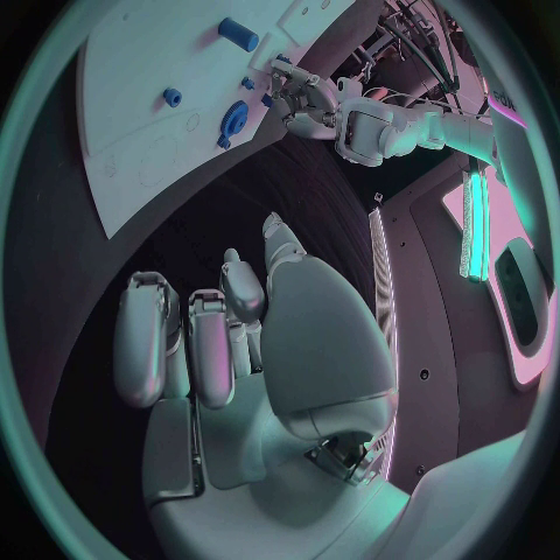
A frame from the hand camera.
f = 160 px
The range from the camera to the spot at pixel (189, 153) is 0.6 feet.
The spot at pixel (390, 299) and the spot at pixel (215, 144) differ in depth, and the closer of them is the spot at pixel (215, 144).
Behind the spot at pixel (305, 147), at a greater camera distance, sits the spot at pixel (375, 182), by 2.5 feet.
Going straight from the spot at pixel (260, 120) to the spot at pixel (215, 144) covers 0.6 feet.
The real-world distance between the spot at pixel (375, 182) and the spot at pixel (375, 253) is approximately 4.0 feet.
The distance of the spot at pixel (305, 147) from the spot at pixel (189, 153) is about 6.3 feet.
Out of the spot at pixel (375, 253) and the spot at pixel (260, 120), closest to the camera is the spot at pixel (260, 120).
